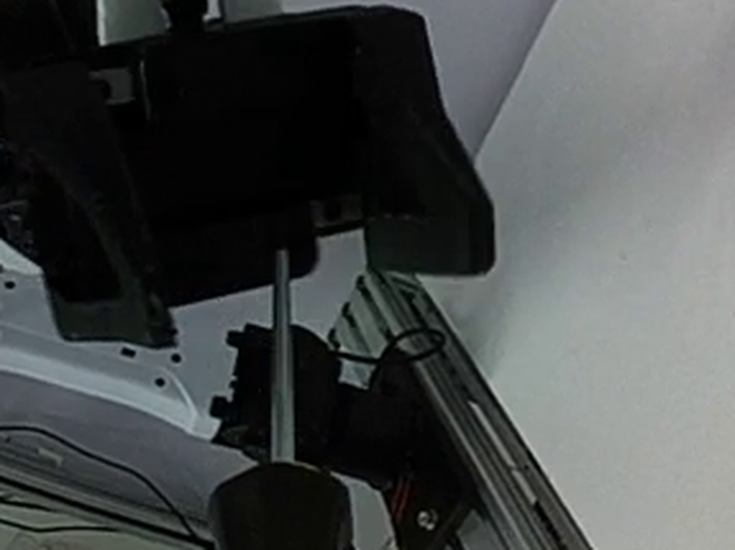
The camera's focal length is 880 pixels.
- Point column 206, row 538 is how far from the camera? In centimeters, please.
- Looks like 82.9 cm.
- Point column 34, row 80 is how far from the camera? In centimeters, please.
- Looks like 18.3 cm.
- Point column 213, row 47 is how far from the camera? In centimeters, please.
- Looks like 20.9 cm.
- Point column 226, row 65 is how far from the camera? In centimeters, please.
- Looks like 21.2 cm.
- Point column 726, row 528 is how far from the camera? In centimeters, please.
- Looks like 36.8 cm.
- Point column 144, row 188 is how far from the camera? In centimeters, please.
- Looks like 22.1 cm.
